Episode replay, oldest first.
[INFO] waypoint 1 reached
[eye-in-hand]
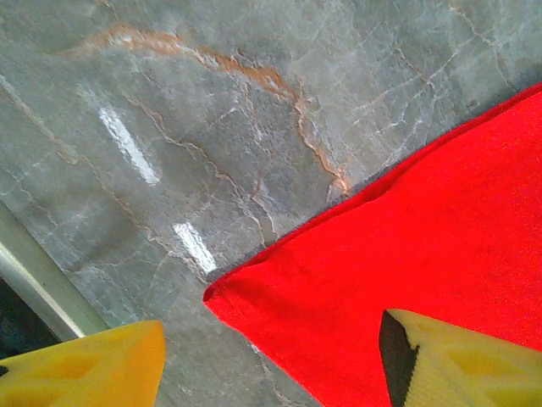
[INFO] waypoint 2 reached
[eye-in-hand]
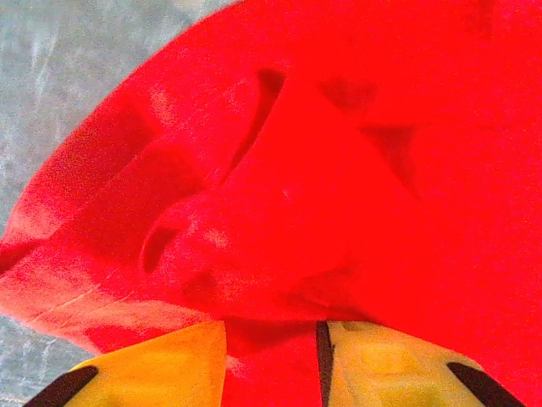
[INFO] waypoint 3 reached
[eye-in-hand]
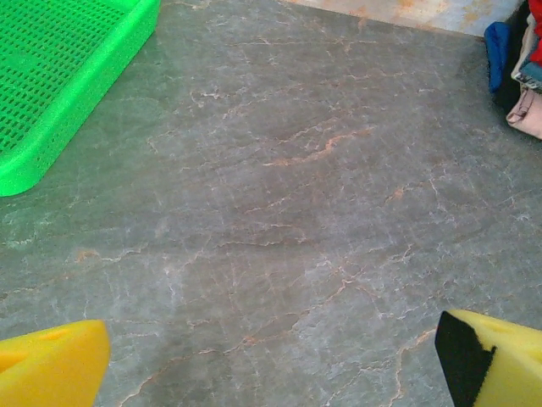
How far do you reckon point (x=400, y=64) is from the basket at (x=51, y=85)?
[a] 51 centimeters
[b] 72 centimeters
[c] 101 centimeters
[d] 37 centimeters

a

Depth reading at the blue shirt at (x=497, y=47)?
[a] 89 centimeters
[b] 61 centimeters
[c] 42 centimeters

b

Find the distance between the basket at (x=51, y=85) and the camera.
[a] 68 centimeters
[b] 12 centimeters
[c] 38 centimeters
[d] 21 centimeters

c

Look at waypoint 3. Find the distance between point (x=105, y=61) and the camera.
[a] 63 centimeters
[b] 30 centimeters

b

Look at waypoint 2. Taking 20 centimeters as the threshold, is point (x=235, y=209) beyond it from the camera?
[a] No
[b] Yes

a

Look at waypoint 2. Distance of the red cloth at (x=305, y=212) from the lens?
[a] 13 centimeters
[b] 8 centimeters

b

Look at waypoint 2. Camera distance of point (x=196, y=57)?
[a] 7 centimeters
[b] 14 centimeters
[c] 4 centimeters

a

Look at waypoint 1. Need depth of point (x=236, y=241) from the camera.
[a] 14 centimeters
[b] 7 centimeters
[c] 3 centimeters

a

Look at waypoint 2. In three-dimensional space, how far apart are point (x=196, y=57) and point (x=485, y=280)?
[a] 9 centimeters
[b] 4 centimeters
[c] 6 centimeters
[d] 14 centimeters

a

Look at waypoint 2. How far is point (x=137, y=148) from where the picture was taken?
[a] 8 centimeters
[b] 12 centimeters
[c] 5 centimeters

a

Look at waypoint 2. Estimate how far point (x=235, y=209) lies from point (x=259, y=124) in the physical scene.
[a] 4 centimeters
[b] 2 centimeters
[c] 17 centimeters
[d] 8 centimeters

b

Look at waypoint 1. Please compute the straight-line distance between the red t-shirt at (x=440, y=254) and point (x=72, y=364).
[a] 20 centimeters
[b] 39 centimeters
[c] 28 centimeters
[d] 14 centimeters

d

